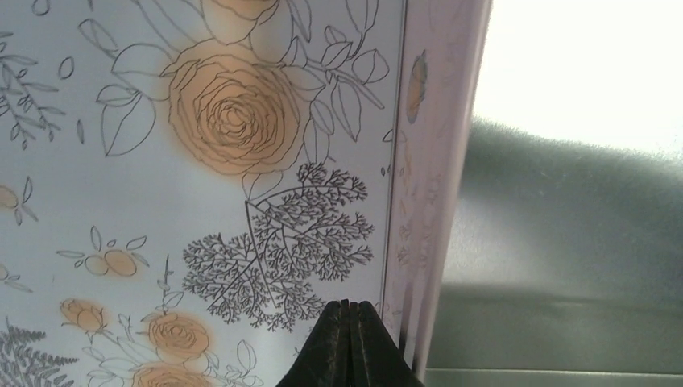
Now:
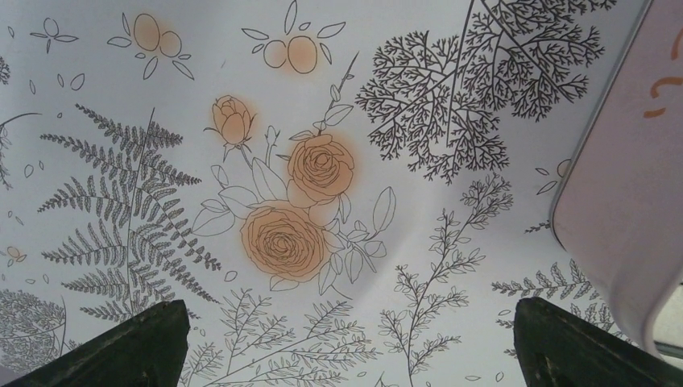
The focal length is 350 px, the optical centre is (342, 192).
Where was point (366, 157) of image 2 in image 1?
[213, 324]
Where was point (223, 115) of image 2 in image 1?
[73, 313]
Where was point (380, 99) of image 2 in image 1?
[204, 284]
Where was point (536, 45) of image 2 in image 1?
[315, 231]
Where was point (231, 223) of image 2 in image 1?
[121, 383]
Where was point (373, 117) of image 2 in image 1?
[204, 297]
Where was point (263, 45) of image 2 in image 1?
[82, 261]
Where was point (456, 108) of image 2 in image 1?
[270, 281]
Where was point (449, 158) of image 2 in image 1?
[282, 315]
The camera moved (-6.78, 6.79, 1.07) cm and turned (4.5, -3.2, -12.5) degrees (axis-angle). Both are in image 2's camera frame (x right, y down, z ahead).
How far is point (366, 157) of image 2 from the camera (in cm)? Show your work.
Match in image 1: (213, 324)
Lens distortion: small
Corrected for the turn = (213, 324) rotated by (-4.5, 3.2, 12.5) degrees = (203, 323)
Parallax in y = 323 − 157 = 166 px
Pixels from centre = 323 − 192 = 131 px
Depth = (focal length × move down − pixels from centre × move ahead) ÷ parallax = (350 × 6.79 − 131 × 1.07) ÷ 166 = (2376.5 − 140.17) ÷ 166 = 2236.33 ÷ 166 = 13.5 cm
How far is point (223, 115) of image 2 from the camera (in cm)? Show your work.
Match in image 1: (73, 313)
Lens distortion: small
Corrected for the turn = (73, 313) rotated by (-4.5, 3.2, 12.5) degrees = (75, 280)
Parallax in y = 280 − 115 = 165 px
Pixels from centre = 280 − 192 = 88 px
Depth = (focal length × move down − pixels from centre × move ahead) ÷ parallax = (350 × 6.79 − 88 × 1.07) ÷ 165 = (2376.5 − 94.16) ÷ 165 = 2282.34 ÷ 165 = 13.8 cm
